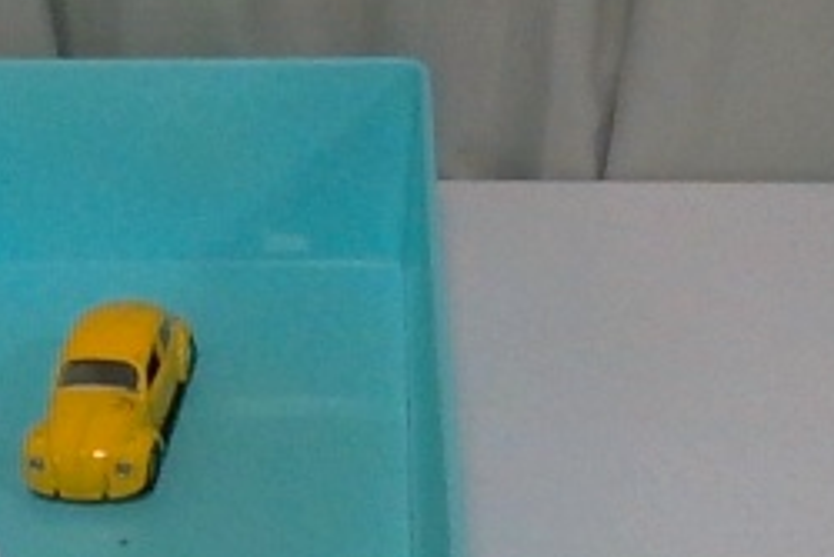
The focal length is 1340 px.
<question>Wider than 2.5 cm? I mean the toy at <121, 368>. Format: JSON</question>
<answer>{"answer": true}</answer>
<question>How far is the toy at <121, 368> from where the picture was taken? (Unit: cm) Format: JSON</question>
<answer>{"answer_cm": 47.5}</answer>
